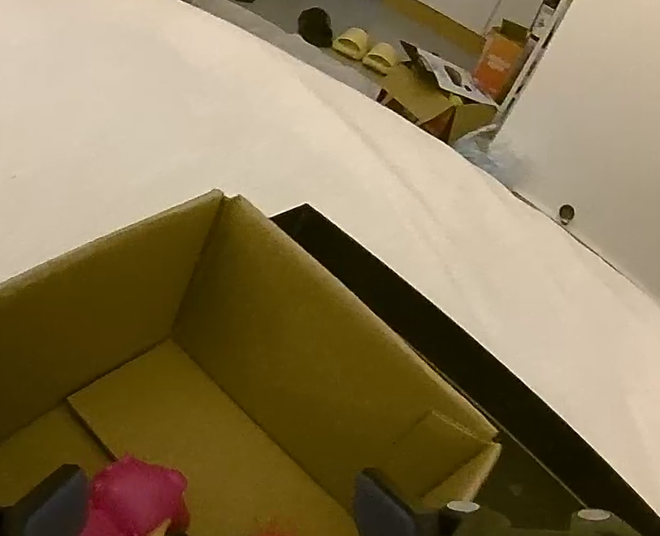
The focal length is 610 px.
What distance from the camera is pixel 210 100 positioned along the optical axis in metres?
0.519

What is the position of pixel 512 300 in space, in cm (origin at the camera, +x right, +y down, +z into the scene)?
(14.8, 2.4, 47.6)

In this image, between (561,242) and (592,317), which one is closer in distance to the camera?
(592,317)

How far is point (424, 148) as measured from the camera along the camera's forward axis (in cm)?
60.4

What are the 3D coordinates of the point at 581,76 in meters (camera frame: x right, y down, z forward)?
(0.627, -0.470, 1.348)

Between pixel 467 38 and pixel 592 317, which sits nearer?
pixel 592 317

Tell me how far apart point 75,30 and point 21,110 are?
171 mm

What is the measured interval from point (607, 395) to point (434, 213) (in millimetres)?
210

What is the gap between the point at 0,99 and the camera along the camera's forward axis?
0.415 metres

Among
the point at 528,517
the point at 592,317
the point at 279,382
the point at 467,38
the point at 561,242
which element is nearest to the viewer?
the point at 279,382

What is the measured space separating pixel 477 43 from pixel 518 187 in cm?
122.3

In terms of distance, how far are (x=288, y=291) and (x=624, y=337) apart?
15.22 inches

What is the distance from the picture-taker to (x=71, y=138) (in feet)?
1.346

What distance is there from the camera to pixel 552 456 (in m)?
0.359

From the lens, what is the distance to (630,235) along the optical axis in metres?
1.468

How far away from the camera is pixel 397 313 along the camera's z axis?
1.286ft

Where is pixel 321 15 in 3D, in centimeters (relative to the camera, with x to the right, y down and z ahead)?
(-0.2, -85.7, 194.0)

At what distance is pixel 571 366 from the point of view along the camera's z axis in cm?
44.5

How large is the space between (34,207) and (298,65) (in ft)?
1.241

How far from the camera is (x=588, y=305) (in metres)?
0.519

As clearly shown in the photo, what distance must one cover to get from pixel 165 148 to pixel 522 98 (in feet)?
4.026

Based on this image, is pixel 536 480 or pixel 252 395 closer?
pixel 252 395

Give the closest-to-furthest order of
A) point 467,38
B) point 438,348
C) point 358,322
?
point 358,322 → point 438,348 → point 467,38
